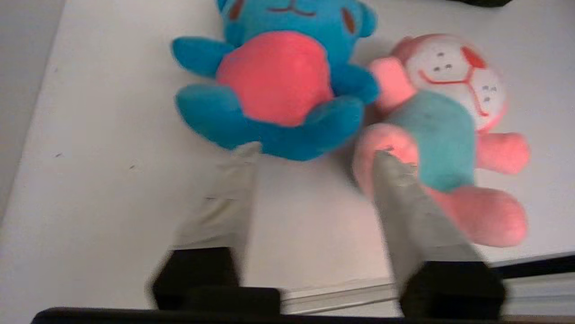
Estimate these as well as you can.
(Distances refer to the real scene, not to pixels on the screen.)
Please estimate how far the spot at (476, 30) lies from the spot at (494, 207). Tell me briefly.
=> approx 395 mm
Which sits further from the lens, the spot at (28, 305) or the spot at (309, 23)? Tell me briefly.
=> The spot at (309, 23) sits farther back.
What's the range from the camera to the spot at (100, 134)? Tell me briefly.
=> I'd estimate 227 mm.
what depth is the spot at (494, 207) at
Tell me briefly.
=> 179 mm.
